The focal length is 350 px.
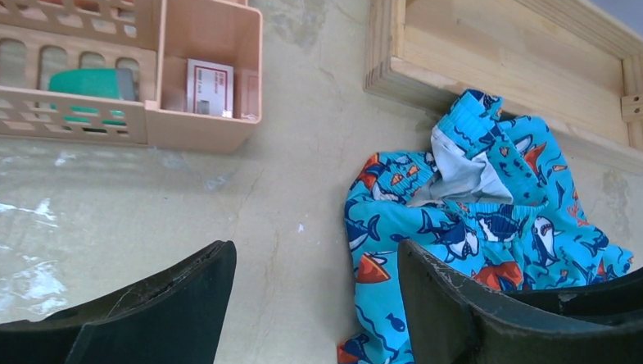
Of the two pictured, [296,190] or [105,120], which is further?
[296,190]

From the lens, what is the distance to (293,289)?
317 mm

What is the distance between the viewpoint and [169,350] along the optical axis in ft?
0.291

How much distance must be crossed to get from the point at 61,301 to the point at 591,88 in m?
0.765

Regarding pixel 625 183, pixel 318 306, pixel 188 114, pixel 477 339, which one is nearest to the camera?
pixel 477 339

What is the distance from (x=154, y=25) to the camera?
0.839ft

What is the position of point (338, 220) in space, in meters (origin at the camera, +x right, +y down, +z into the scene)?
(0.017, 0.038, 0.347)

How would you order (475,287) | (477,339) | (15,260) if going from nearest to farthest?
(477,339)
(475,287)
(15,260)

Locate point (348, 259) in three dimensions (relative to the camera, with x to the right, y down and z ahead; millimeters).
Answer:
(27, 76, 344)

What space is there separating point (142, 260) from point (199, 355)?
7.52 inches

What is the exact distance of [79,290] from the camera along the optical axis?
0.253 m

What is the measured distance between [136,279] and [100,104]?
5.30 inches

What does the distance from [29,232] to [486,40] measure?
0.540 m

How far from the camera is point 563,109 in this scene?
53.7 cm

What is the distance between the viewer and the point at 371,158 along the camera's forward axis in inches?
14.51

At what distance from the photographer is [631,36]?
587 mm

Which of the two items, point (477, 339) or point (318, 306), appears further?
point (318, 306)

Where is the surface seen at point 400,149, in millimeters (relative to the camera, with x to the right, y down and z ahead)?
(89, -36, 393)

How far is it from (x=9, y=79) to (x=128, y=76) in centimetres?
7.7

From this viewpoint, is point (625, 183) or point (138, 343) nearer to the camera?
point (138, 343)

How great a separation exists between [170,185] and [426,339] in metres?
0.245

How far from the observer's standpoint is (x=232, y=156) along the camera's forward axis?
31.3 centimetres

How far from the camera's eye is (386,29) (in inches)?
14.09
